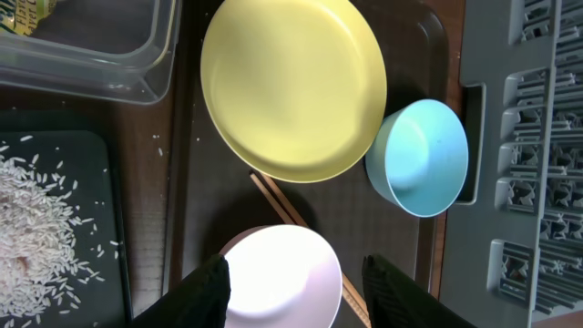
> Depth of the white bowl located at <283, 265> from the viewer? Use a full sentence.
Looking through the camera, the white bowl located at <283, 265> is about 28.3 centimeters away.
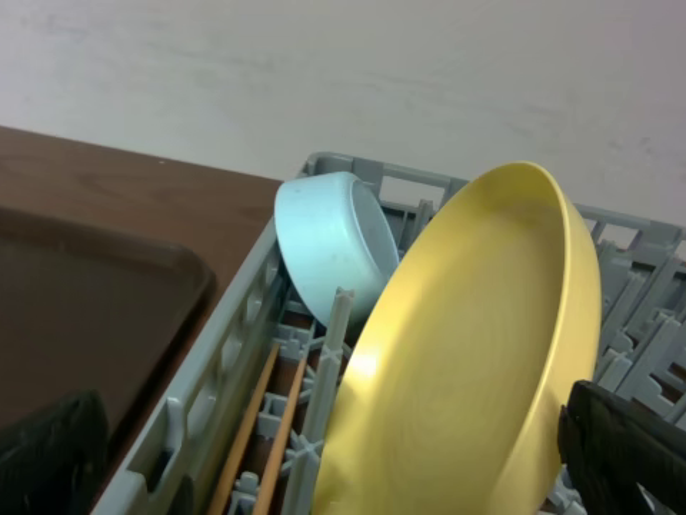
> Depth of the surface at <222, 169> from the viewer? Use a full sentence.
Looking through the camera, the surface at <222, 169> is about 60.4 centimeters away.
